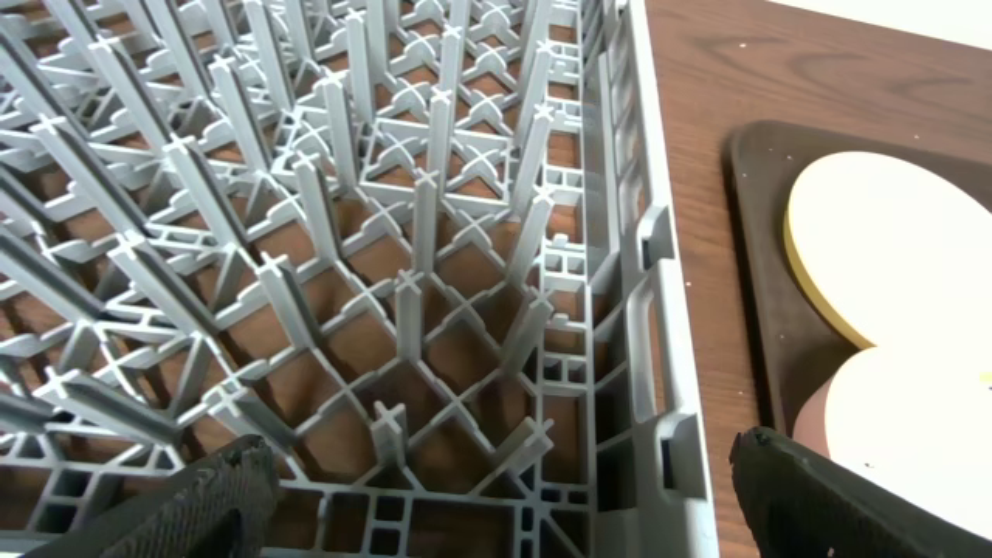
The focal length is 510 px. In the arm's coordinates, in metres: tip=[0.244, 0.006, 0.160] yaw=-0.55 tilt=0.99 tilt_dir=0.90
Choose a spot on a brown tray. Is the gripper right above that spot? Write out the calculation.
Brown tray: pixel (800, 351)
Going straight down, the gripper lands at: (436, 524)
Error right in the image ≈ 0.221 m
Error up in the image ≈ 0.100 m
Image right, in the arm's axes = (cos(yaw), sin(yaw)) = (cos(-0.55), sin(-0.55)) = (0.853, -0.523)
Image up, in the arm's axes = (-sin(yaw), cos(yaw)) = (0.523, 0.853)
Move = error right × image right + error up × image up = 0.221 × (0.853, -0.523) + 0.100 × (0.523, 0.853) = (0.241, -0.030) m
New position = tip + move = (0.244, 0.006) + (0.241, -0.030) = (0.485, -0.024) m
Length of the move = √(0.241² + (-0.030)²) = 0.243 m
Lined up (within 0.02 m)? 0.243 ≥ 0.02, so no
